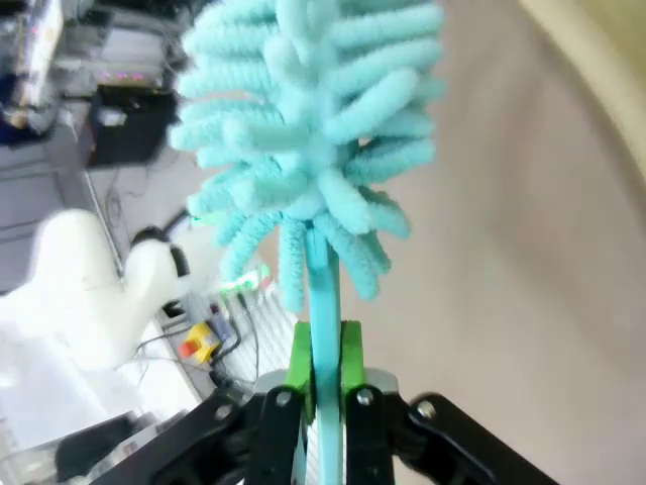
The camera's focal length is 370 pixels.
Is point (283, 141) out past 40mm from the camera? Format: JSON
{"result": true}
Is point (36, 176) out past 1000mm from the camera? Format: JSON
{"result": true}
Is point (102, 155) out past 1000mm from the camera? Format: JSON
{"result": true}
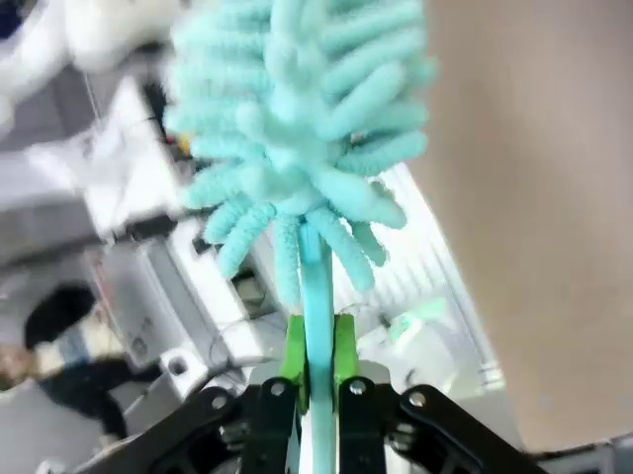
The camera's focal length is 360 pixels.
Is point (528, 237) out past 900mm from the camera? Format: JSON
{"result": false}
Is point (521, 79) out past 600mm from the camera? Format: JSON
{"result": false}
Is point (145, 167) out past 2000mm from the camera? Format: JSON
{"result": false}
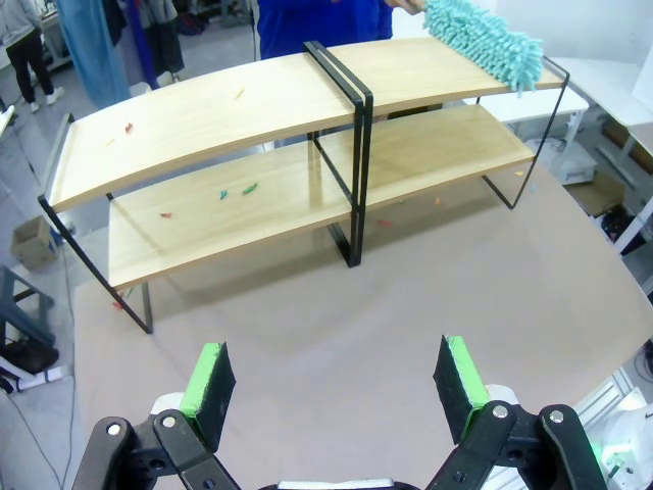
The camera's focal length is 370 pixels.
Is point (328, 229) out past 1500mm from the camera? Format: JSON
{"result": false}
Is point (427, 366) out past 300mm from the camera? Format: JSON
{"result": true}
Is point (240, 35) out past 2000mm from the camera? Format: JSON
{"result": true}
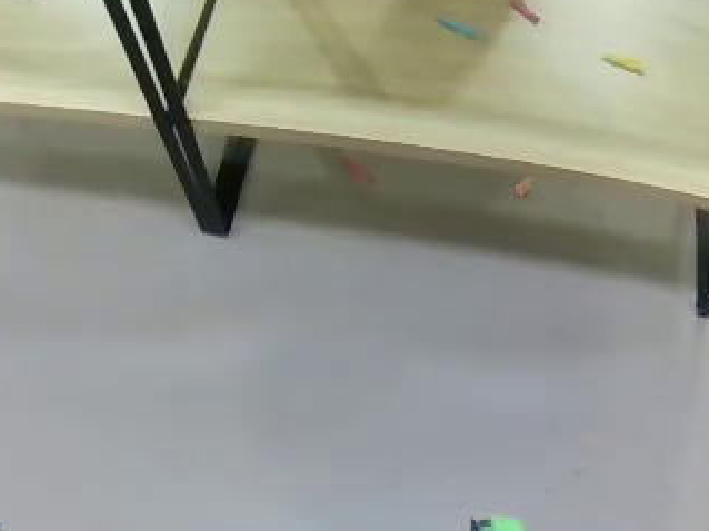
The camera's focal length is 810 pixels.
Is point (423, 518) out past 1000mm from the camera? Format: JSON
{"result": false}
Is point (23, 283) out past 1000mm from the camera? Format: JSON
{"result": false}
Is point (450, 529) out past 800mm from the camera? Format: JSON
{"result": false}
